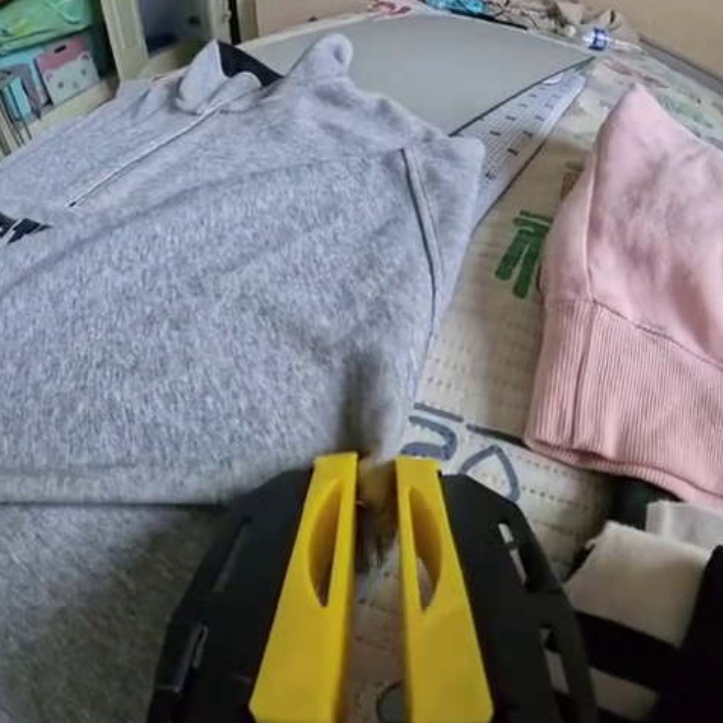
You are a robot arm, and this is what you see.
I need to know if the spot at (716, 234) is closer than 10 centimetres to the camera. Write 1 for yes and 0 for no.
0

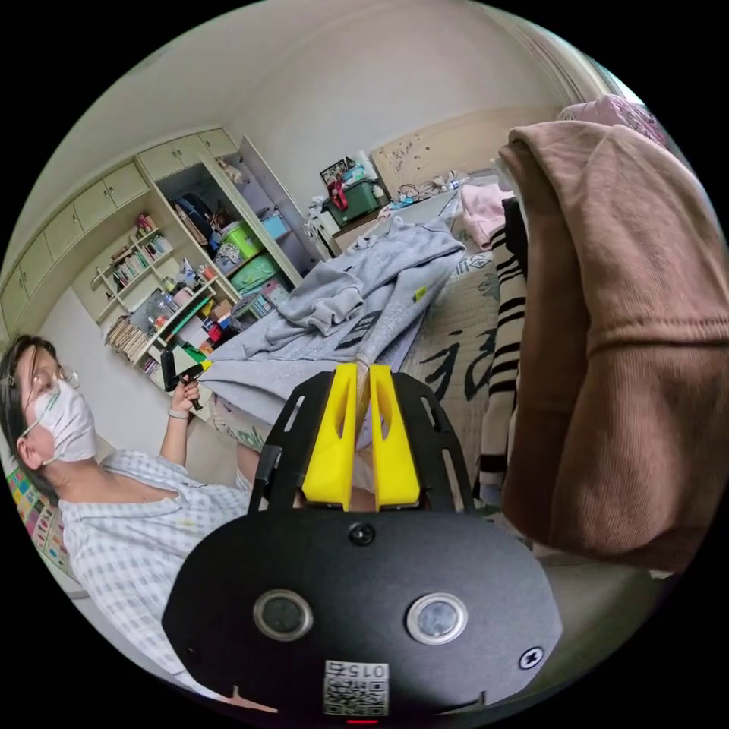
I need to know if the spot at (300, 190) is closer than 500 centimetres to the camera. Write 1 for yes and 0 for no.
1

